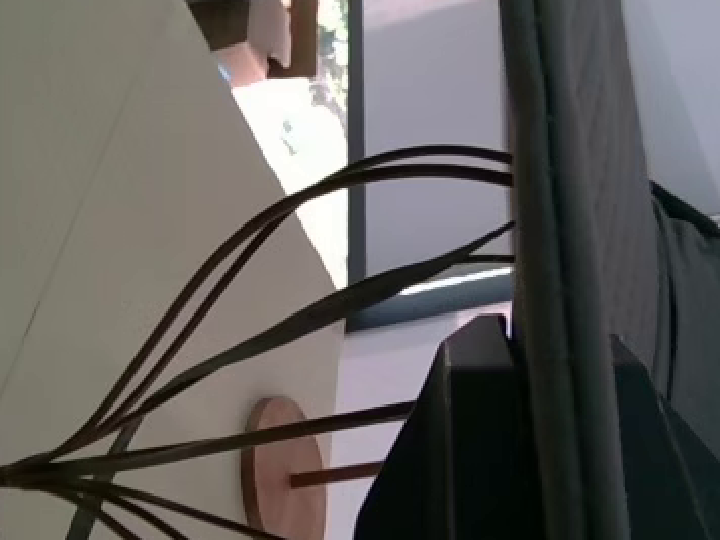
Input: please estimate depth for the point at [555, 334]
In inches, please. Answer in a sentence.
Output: Along the camera's viewing axis, the point at [555, 334] is 2.5 in out.
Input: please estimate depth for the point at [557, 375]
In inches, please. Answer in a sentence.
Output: Along the camera's viewing axis, the point at [557, 375] is 2.5 in out.
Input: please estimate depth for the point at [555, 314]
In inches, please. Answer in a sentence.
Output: Along the camera's viewing axis, the point at [555, 314] is 2.5 in out.
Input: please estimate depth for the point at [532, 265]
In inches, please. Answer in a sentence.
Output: Along the camera's viewing axis, the point at [532, 265] is 2.5 in out.
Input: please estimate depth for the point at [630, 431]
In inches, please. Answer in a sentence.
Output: Along the camera's viewing axis, the point at [630, 431] is 2.7 in out.
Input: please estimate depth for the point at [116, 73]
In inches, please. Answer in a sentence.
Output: Along the camera's viewing axis, the point at [116, 73] is 20.7 in out.
